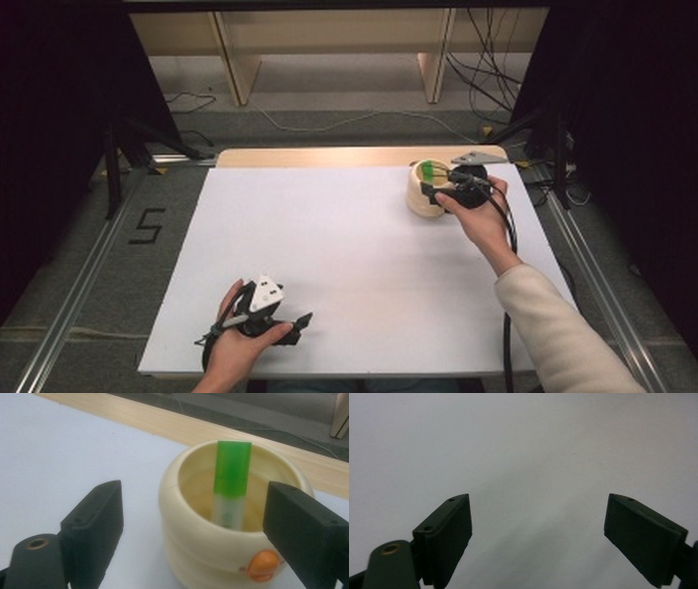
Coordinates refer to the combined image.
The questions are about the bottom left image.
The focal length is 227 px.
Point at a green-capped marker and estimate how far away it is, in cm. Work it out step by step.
Position in the image: (231, 484)
Endpoints: (213, 483), (246, 486)
Apparent size = √((246 - 213)² + (486 - 483)²) = 33 px
Physical size ≈ 2.4 cm
Distance from the camera = focal length · physical size / apparent size = 227 · 2.4 / 33 = 16.5 cm
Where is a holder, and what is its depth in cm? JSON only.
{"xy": [223, 537], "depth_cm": 12.2}
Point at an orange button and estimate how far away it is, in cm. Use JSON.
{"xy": [261, 564], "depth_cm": 11.8}
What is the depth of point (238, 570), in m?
0.13
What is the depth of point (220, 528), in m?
0.12
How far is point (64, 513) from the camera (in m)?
0.25
